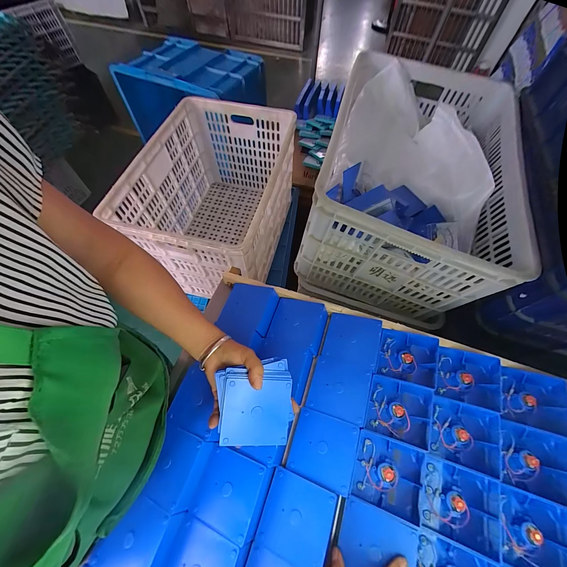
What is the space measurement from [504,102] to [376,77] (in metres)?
0.330

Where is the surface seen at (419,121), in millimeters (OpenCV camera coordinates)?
(406, -484, 763)

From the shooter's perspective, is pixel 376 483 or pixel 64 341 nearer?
pixel 64 341

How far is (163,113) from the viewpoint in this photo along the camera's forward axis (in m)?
1.141

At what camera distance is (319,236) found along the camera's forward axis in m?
0.549

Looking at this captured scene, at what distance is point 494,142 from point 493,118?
86 millimetres

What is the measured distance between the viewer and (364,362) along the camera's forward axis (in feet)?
1.421

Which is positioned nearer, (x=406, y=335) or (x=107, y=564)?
(x=107, y=564)

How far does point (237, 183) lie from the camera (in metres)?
1.179

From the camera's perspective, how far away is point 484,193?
0.597 meters

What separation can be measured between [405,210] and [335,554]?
0.665 metres

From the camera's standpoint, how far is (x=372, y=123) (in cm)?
78.9

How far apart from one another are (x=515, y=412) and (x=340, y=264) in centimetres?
40.9

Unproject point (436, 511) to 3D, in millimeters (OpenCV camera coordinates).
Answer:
(222, 330, 370)

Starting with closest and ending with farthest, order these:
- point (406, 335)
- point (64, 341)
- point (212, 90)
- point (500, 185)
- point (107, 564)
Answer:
point (64, 341), point (107, 564), point (406, 335), point (500, 185), point (212, 90)

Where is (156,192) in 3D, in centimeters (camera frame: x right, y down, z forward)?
(-41.7, -29.9, 83.7)

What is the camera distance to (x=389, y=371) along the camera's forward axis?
0.458m

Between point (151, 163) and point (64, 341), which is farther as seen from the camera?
point (151, 163)

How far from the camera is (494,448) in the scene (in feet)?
1.325

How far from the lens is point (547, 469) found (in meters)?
0.388

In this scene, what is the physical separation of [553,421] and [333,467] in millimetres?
361

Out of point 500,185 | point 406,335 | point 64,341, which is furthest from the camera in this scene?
point 500,185

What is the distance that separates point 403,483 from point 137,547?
37.7cm
